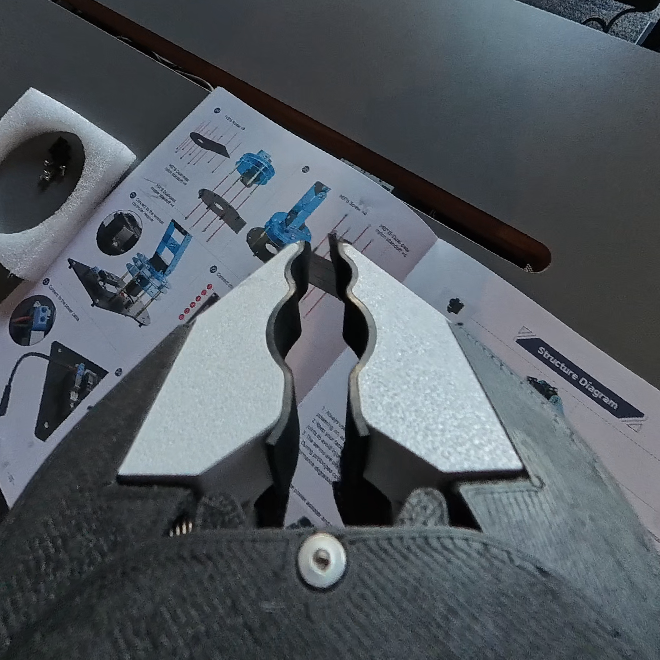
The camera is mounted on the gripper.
Query: From the camera's viewpoint, is the point at x=318, y=576 closer in than the open instruction booklet seen at x=169, y=215? Format: JSON
Result: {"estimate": true}
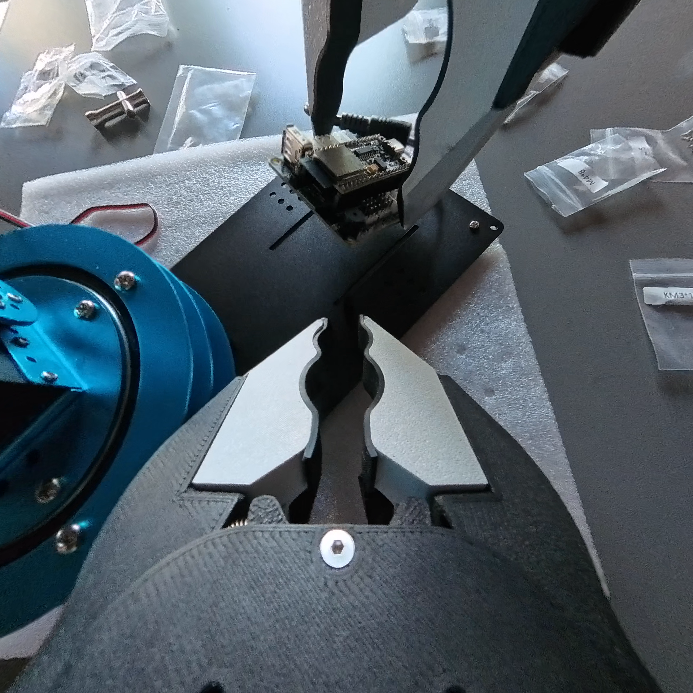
Query: From the camera's viewpoint, is the wide white foam sheet seen at x=112, y=180 closer in than the dark tabletop seen at x=600, y=337? Format: JSON
Result: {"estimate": false}
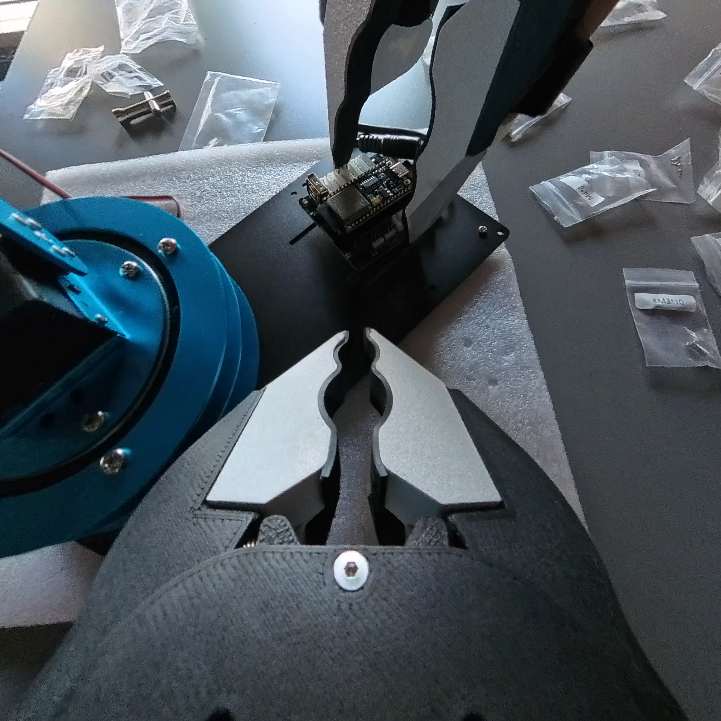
Query: From the camera's viewpoint, is the blue round turntable seen at x=202, y=343 closer in than the white foam sheet seen at x=468, y=351? Format: JSON
Result: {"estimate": true}
